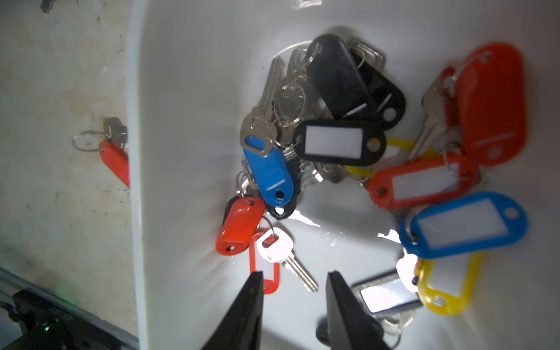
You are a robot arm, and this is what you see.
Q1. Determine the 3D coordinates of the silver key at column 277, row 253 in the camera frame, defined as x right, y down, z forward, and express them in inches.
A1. -0.2, 2.1, 5.5

